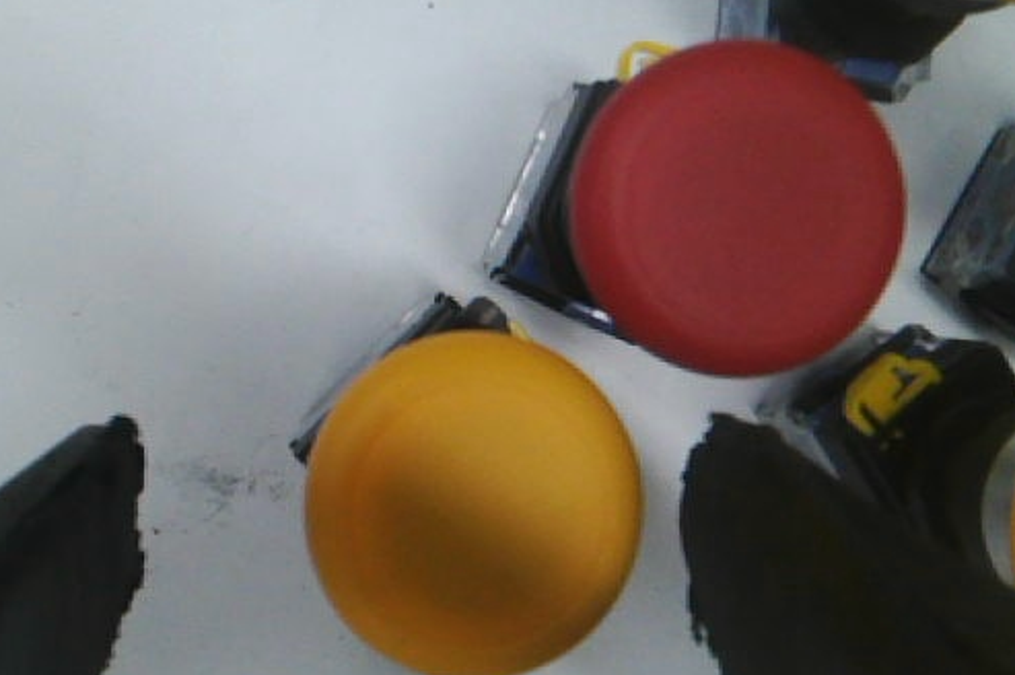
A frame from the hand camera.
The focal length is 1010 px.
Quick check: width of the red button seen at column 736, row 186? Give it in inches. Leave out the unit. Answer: 1.5
